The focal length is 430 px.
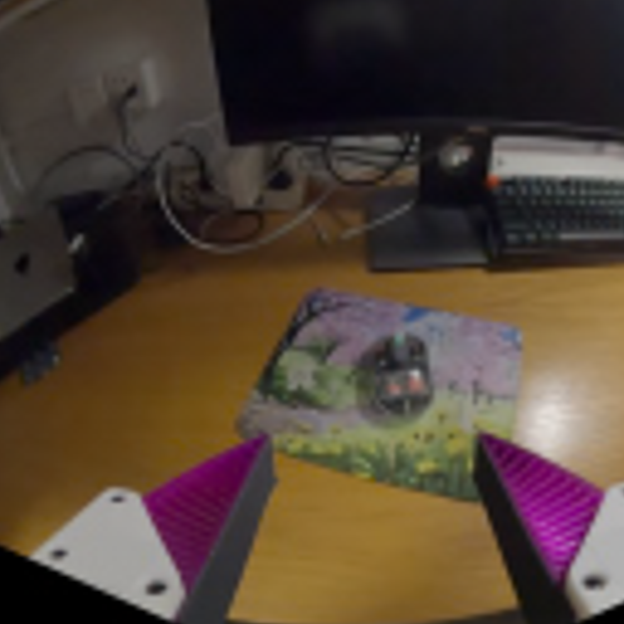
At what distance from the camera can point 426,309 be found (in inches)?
19.41

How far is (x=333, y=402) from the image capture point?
1.404 ft

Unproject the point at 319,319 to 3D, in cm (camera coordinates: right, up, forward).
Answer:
(0.8, -0.9, 50.3)

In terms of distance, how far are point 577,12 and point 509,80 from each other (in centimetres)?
11.6

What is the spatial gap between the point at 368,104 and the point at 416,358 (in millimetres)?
266

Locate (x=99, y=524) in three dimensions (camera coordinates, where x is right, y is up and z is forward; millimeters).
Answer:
(-58, -56, 92)

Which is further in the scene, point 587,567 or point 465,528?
point 465,528

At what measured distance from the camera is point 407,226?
585mm

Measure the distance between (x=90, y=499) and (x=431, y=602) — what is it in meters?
0.347

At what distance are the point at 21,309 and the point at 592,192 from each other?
856mm

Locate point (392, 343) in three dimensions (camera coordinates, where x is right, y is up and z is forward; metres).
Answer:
(0.080, -0.032, 0.423)

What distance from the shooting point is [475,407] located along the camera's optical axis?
1.307ft

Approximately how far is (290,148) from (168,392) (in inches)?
15.19

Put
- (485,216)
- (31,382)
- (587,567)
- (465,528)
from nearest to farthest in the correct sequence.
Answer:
(587,567)
(465,528)
(31,382)
(485,216)

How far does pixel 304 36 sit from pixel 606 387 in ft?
1.607

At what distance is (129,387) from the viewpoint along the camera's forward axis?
47.1cm

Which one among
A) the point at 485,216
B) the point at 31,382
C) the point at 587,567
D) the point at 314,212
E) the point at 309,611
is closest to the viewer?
the point at 587,567

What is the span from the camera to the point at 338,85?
0.390 meters

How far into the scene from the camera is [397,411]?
1.329ft

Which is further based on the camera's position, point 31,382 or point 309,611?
point 31,382

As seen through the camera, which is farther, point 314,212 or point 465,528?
point 314,212

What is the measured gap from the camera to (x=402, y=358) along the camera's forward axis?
16.24 inches

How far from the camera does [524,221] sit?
1.625 feet
